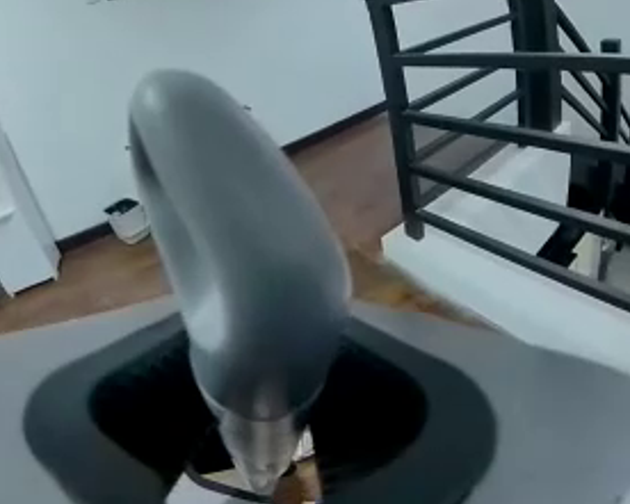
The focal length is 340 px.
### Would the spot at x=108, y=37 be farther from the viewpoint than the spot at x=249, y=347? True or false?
True

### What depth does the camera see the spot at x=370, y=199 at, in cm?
175.5 cm

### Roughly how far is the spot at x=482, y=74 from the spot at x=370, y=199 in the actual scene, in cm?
80.5 cm

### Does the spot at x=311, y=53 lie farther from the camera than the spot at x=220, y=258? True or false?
True

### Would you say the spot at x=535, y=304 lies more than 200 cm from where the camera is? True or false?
False

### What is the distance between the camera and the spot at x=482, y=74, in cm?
117.6 cm

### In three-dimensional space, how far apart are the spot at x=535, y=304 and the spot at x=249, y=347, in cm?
107.9 cm

